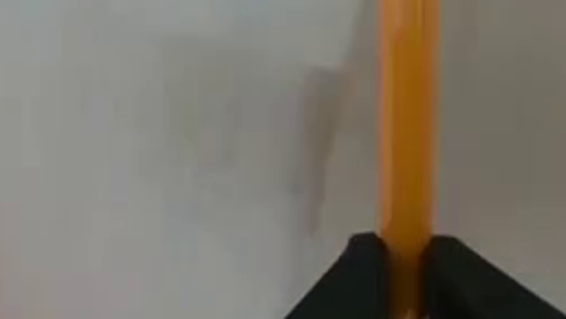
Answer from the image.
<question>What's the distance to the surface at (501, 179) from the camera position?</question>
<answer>12.1 centimetres</answer>
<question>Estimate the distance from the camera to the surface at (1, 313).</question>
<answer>14.3 centimetres</answer>
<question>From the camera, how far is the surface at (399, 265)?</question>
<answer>10.3 centimetres</answer>
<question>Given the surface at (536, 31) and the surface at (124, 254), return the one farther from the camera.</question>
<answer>the surface at (124, 254)</answer>
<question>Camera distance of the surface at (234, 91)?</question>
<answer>12.4 centimetres</answer>
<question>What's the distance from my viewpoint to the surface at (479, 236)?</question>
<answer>12.4 centimetres</answer>
